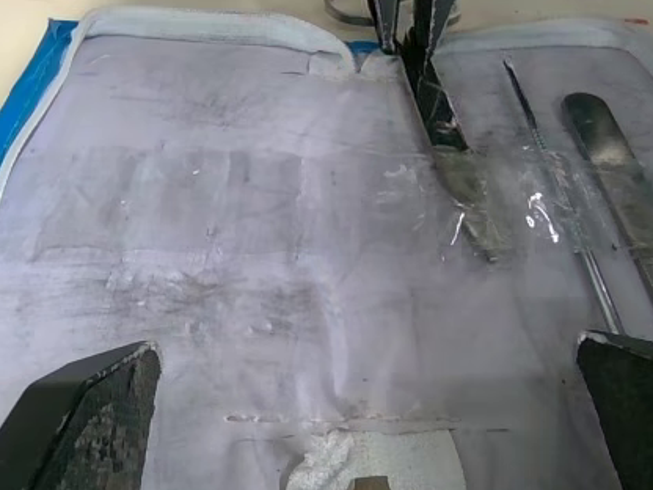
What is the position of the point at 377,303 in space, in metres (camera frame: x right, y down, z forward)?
(0.010, 0.011, 0.118)

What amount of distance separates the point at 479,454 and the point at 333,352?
0.100ft

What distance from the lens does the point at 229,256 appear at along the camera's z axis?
0.419 ft

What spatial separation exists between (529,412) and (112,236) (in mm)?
90

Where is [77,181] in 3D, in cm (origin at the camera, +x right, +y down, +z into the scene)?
(-5.8, -1.5, 14.6)

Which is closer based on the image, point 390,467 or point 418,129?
point 390,467

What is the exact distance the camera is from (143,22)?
199 millimetres

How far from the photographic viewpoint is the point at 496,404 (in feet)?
0.334

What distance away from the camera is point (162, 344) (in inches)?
4.41

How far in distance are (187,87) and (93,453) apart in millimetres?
126

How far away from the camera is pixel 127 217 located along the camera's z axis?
13.6cm

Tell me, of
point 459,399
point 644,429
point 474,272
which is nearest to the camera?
point 644,429

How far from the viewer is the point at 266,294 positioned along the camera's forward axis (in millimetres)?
120

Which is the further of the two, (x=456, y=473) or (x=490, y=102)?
(x=490, y=102)

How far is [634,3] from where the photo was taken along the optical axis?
226 millimetres

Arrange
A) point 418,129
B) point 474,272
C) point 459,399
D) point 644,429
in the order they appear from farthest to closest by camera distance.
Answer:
1. point 418,129
2. point 474,272
3. point 459,399
4. point 644,429

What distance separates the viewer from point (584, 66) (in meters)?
0.181

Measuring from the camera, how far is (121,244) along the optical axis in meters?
0.131

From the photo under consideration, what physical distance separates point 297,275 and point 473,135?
0.063 meters

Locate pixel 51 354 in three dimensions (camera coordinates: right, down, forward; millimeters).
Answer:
(-50, 20, 110)

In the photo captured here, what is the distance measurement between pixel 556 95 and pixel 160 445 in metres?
0.135

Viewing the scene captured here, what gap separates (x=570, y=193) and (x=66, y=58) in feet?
0.482

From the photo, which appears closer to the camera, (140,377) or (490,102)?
(140,377)
